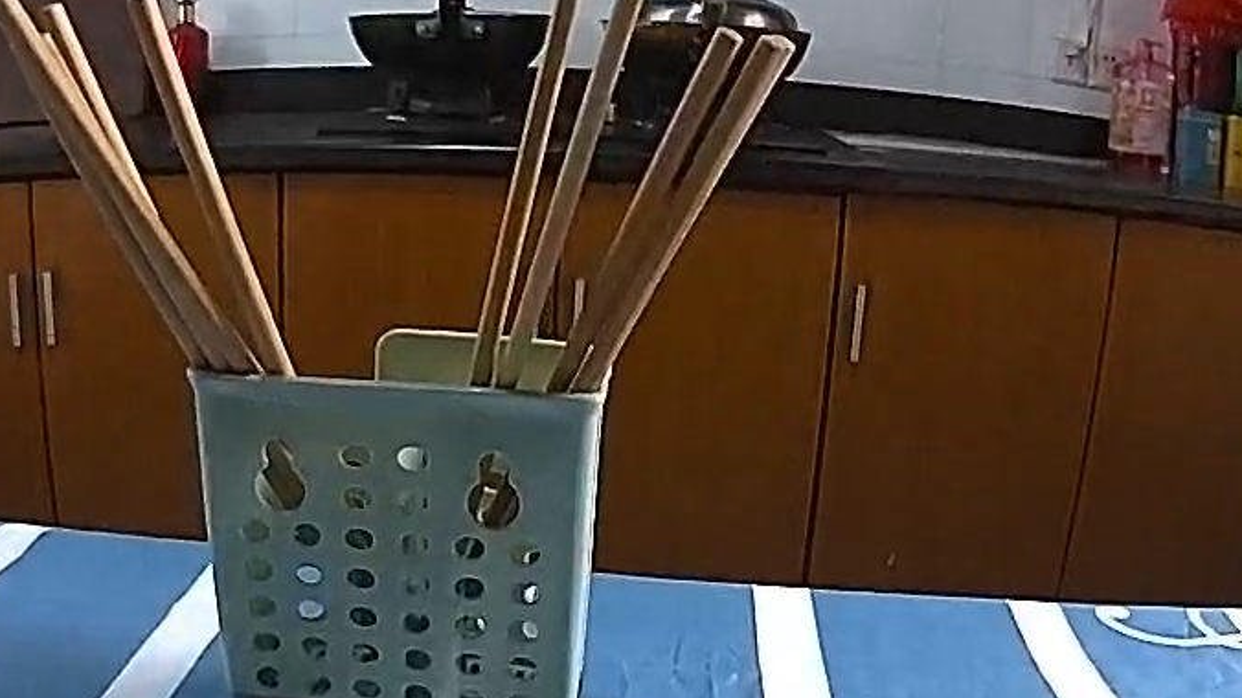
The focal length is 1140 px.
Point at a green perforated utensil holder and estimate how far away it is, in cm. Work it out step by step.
Position in the image: (406, 526)
Opposite edges: (212, 541), (590, 562)
Span in the image = √((590 - 212)² + (562 - 541)²) = 379 px
True span ≈ 12.8 cm
Depth = focal length × true span / span in the image = 1140 × 12.8 / 379 = 38.5 cm
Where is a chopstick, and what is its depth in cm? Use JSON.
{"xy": [252, 335], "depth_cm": 34.3}
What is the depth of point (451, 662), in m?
0.378
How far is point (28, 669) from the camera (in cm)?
43.0
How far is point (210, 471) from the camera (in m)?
0.357
